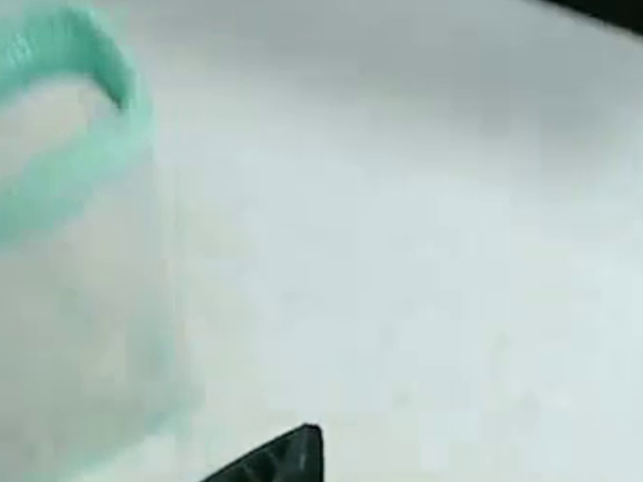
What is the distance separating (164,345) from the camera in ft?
1.055

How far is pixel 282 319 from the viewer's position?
33.0 cm

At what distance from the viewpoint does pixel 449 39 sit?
0.407 metres

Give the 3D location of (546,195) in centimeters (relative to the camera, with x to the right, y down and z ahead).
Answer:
(9.7, -2.0, 36.7)

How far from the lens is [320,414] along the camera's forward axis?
312mm

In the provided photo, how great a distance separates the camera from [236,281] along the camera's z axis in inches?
13.28

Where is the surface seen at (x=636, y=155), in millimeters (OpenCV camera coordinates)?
(140, -38, 380)

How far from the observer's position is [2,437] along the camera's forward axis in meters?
0.301

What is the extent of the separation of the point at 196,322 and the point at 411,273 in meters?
0.087

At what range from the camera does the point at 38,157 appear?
0.363m

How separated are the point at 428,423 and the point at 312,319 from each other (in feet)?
0.198

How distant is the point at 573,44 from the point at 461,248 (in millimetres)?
128

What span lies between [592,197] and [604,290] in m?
0.045

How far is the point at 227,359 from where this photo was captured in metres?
0.320

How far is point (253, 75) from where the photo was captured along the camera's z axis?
0.390m

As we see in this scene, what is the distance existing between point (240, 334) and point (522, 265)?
11.8cm

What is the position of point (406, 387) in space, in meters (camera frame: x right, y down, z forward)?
(0.032, 0.055, 0.320)

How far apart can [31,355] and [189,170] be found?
0.098m
